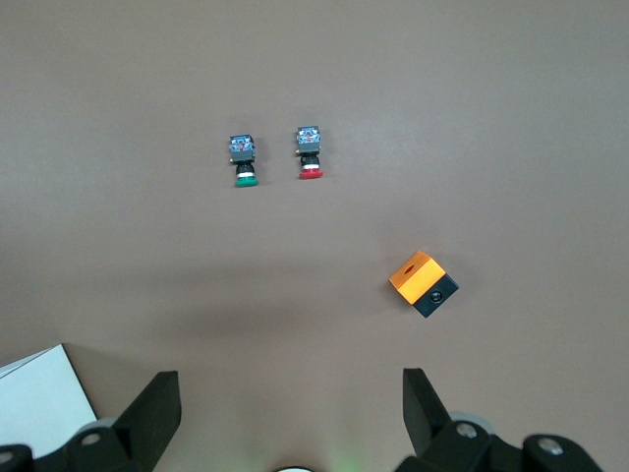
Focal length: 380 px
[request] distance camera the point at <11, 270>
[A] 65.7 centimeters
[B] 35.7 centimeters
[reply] A
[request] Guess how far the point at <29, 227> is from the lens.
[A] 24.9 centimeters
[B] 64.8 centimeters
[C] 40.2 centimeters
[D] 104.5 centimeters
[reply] B
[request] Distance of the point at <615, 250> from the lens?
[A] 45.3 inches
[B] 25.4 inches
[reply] B
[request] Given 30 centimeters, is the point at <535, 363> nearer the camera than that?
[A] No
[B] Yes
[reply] A
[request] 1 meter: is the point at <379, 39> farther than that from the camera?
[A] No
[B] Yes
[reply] A
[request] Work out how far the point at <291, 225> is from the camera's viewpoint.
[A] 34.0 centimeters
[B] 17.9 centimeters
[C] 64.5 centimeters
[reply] C
